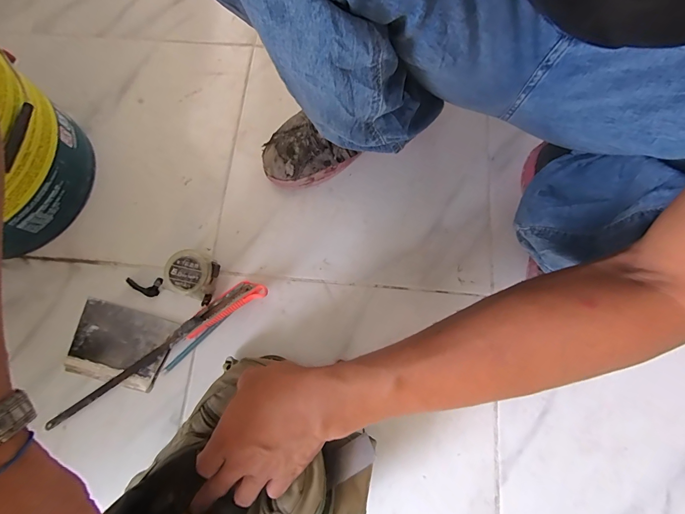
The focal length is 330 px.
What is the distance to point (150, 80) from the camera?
0.553 metres

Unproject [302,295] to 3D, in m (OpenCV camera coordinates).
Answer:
(-0.056, 0.055, 0.468)

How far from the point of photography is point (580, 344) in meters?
0.206

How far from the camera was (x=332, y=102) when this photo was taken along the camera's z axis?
268 mm

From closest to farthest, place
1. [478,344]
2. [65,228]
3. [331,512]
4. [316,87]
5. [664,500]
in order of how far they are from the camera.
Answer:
1. [478,344]
2. [316,87]
3. [331,512]
4. [664,500]
5. [65,228]

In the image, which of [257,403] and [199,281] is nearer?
[257,403]

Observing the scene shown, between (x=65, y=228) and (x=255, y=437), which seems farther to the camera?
(x=65, y=228)

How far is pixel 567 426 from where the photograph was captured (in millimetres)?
412

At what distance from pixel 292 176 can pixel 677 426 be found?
58.1cm

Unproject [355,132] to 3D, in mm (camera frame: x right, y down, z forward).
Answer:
(13, -123, 331)

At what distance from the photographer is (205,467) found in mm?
295

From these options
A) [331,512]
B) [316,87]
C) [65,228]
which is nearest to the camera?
[316,87]

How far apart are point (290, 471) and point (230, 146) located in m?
0.450

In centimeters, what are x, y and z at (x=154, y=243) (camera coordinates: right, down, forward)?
(-27.7, -2.0, 49.2)

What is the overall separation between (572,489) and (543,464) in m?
0.039

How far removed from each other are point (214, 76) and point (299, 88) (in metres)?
0.390

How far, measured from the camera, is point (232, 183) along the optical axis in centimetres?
51.2

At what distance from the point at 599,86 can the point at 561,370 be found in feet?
0.781

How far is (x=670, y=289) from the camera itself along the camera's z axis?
0.606 feet

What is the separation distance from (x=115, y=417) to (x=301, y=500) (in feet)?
0.919

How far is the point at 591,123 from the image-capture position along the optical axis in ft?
0.987

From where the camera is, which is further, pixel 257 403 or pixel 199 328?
pixel 199 328

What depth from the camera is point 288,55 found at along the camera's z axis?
0.218 meters
